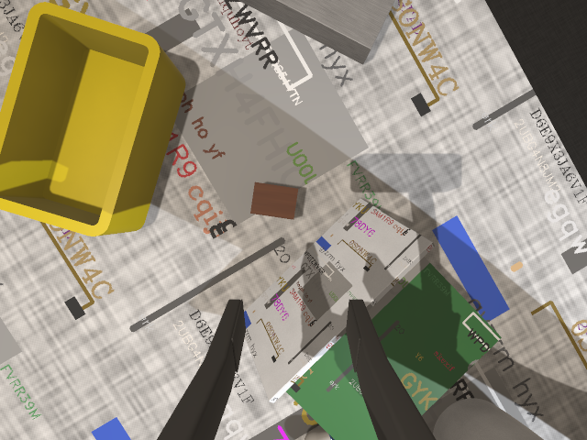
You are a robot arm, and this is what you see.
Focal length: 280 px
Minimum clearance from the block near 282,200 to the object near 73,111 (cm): 8.1 cm
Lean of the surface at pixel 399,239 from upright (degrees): 35 deg
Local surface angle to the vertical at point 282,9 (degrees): 1 deg
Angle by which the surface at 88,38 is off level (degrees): 90 deg
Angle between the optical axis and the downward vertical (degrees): 2 deg
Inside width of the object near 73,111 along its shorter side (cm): 7.3 cm
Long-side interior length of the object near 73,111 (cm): 12.4 cm
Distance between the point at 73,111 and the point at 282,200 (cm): 18.2 cm
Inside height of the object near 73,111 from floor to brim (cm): 4.0 cm
